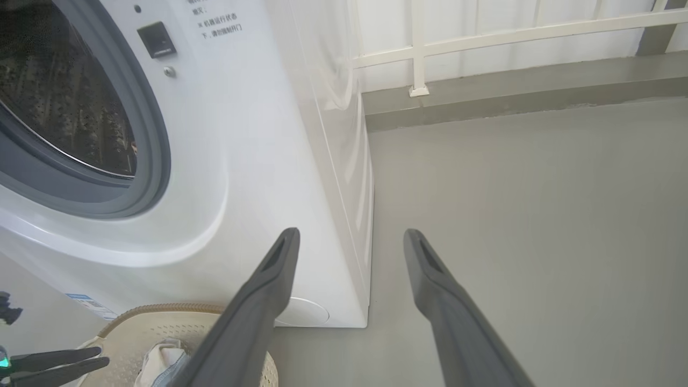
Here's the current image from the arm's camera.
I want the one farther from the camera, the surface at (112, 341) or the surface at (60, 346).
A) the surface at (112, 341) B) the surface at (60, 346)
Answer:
B
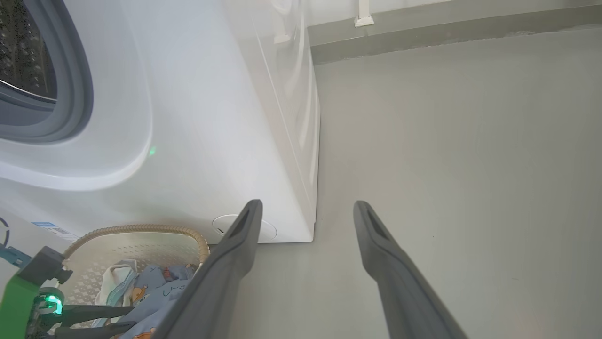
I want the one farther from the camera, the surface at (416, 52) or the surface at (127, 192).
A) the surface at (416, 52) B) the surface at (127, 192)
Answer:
A
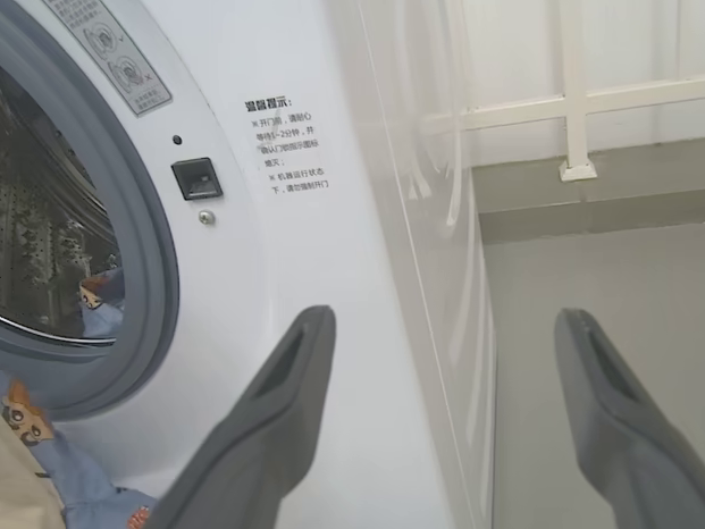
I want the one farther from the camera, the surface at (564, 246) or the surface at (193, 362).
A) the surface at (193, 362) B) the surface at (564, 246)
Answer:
B
